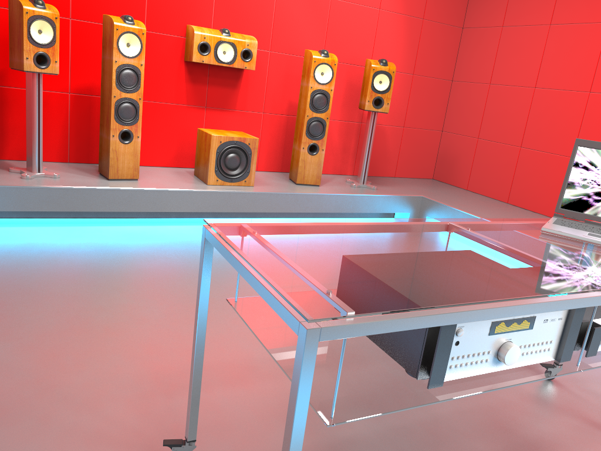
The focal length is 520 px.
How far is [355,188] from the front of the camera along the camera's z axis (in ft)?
14.3

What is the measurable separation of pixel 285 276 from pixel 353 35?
4.04m

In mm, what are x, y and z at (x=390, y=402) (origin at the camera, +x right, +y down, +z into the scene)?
(170, 333, 980)

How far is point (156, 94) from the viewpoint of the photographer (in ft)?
13.0

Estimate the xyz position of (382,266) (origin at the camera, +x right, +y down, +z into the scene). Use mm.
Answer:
(171, 86, 1081)

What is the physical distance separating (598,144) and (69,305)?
2.13m

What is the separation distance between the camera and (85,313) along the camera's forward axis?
85.2 inches

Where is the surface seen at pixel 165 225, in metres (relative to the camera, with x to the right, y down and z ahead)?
(-0.91, 0.00, 3.49)

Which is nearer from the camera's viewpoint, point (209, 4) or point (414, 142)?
point (209, 4)

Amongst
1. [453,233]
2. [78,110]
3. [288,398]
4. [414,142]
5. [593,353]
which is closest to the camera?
[593,353]

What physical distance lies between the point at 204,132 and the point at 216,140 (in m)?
0.17

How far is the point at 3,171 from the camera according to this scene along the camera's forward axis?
3.31m

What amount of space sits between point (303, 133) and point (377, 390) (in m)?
3.22

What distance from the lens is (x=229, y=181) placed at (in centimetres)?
379

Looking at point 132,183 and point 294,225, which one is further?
point 132,183

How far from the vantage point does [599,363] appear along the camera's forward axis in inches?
49.3

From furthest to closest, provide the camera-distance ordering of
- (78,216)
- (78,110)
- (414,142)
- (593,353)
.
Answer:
(414,142) > (78,110) > (78,216) > (593,353)

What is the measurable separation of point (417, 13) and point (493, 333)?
4358 millimetres

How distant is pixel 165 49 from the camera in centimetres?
390

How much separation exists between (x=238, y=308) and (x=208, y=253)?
16 centimetres

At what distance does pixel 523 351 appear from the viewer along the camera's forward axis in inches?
44.9

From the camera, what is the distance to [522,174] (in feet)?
14.7

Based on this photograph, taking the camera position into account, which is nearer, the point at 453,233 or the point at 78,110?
the point at 453,233
